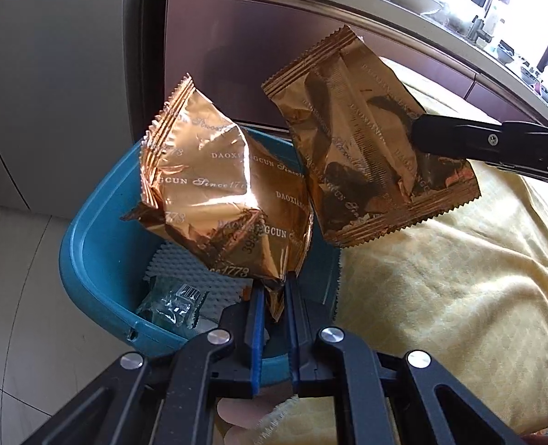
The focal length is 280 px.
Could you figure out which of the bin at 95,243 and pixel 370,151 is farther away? the bin at 95,243
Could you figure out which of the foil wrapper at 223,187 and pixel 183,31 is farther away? pixel 183,31
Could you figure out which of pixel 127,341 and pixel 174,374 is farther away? pixel 127,341
